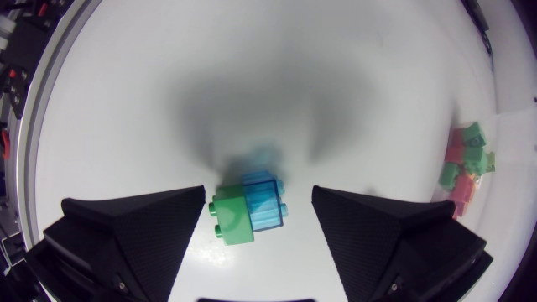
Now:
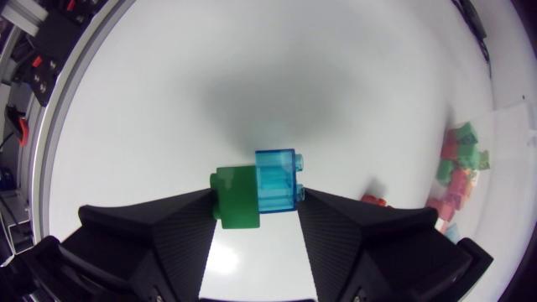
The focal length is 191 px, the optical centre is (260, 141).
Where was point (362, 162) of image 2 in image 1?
[357, 171]
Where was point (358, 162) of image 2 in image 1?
[353, 171]
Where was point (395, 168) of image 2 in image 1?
[396, 175]
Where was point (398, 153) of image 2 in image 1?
[399, 159]
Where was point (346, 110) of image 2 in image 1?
[339, 110]
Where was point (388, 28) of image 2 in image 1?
[387, 13]
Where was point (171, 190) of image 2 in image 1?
hidden
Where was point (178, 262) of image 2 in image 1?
on the gripper
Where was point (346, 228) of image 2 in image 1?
on the gripper
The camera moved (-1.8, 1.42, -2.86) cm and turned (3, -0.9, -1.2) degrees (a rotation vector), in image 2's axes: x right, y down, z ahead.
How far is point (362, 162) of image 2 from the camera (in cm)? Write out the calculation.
Match in image 1: (357, 171)
Lens distortion: too large to triangulate
Depth by eye ≈ 17.3 cm
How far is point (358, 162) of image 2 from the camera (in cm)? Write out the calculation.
Match in image 1: (353, 171)
Lens distortion: too large to triangulate
Depth by eye ≈ 17.3 cm
